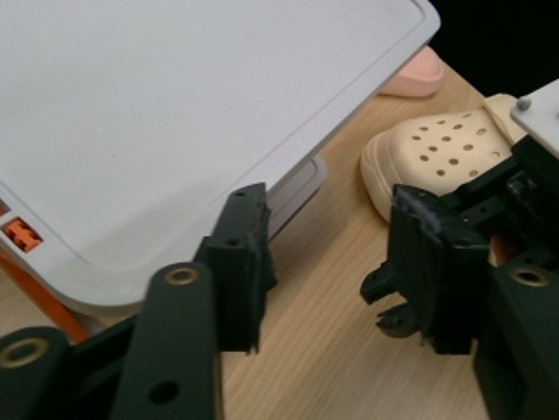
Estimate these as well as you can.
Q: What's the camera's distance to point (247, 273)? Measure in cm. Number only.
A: 7.7
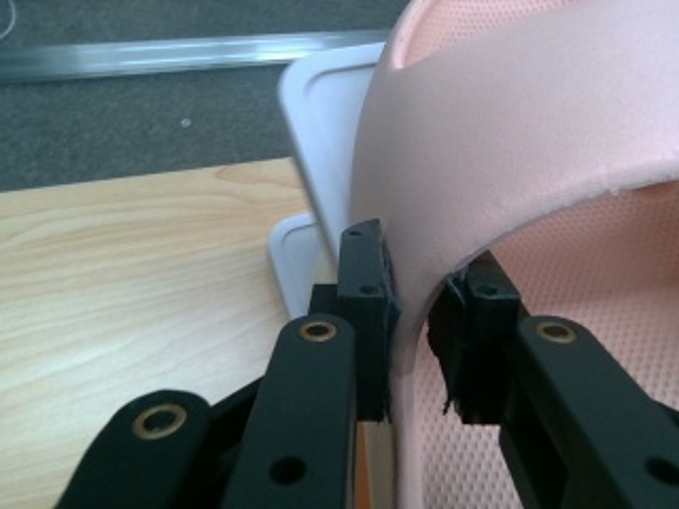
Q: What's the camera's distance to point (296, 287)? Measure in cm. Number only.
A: 31.0
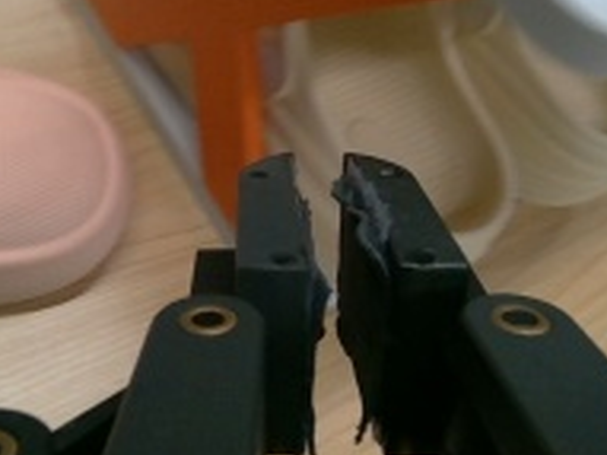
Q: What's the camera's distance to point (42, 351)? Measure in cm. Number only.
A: 23.2
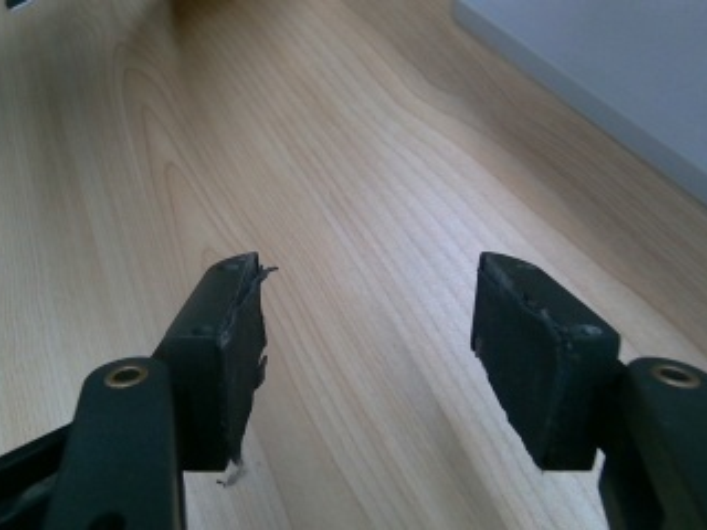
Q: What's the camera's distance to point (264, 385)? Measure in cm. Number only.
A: 17.3
